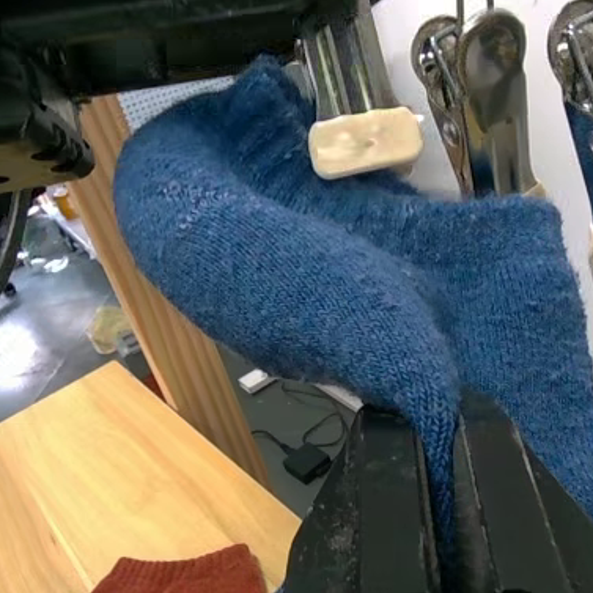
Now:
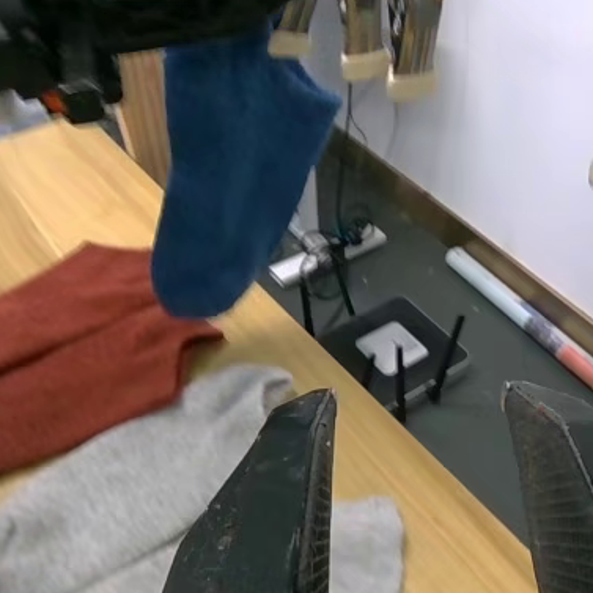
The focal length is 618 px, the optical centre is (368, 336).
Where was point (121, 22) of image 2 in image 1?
moved
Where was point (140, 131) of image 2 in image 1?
[179, 374]
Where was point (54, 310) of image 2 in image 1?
out of view
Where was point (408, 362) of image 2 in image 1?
hidden
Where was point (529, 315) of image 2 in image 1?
out of view
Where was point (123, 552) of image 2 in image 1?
out of view
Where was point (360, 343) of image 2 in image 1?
hidden
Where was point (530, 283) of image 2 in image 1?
out of view
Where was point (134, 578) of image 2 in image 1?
out of view
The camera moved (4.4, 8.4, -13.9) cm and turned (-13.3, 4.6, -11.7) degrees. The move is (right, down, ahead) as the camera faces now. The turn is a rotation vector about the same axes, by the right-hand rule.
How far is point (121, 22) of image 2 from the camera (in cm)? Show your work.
In image 1: it moved, so can't triangulate
Depth by eye ≈ 21.1 cm
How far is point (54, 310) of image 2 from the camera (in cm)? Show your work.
In image 1: out of view, so can't triangulate
Depth by eye ≈ 41.6 cm
